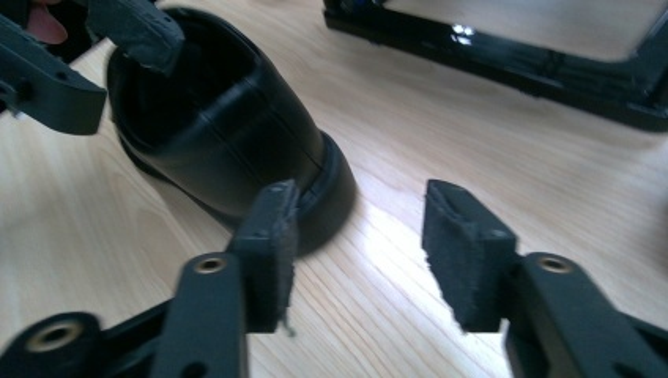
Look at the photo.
Operator: Of the point at x=419, y=25 and the point at x=137, y=30, is the latter farther from the camera?
1: Yes
2: No
Robot: 2: No
Operator: Range to the point at x=246, y=98?
1: 3.4 cm
2: 29.7 cm
3: 7.0 cm
4: 14.4 cm
Robot: 4: 14.4 cm
Operator: How far away does the point at x=323, y=229 sit from the point where this was shot?
1: 9.4 cm
2: 19.2 cm
Robot: 2: 19.2 cm
Operator: Distance, the point at x=419, y=25 to the point at x=137, y=30?
1: 29.4 cm
2: 19.7 cm
3: 43.7 cm
4: 13.2 cm
Robot: 2: 19.7 cm
Operator: The point at x=618, y=211 — depth?
1: 108.0 cm
2: 16.3 cm
3: 57.5 cm
4: 30.6 cm
Robot: 2: 16.3 cm
Operator: Estimate the distance between the camera and the point at x=279, y=263.
1: 7.4 cm
2: 14.7 cm
Robot: 1: 7.4 cm
Operator: how far away is the point at x=432, y=126 from the camera in this shot
1: 42.9 cm
2: 22.2 cm
3: 83.2 cm
4: 161.0 cm
Robot: 2: 22.2 cm
